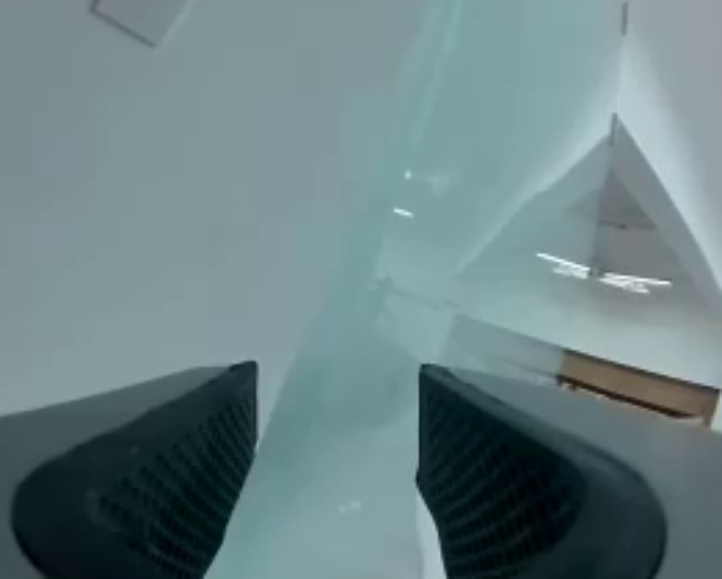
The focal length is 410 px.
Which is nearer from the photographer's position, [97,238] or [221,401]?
[221,401]

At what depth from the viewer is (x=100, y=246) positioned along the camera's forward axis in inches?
15.78

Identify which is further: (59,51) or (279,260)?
(279,260)

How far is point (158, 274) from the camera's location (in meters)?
0.44

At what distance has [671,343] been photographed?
5493mm

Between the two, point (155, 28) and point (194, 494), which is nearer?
point (194, 494)

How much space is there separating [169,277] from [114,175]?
5.06 inches

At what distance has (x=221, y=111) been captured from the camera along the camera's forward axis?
1.401ft

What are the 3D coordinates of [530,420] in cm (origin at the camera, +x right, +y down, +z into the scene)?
(3.0, 2.4, 7.5)

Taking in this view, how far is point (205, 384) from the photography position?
0.305 feet

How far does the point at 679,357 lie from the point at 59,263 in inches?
279.26

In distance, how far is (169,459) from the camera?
0.235 ft

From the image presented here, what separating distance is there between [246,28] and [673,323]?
22.693ft

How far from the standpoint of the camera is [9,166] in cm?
33.1

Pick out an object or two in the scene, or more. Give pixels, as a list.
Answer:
- glass door (491,108)

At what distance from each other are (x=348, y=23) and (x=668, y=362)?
22.720 ft

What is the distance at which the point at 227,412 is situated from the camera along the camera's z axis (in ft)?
0.30

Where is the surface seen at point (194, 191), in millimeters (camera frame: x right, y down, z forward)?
(-188, -104, 437)
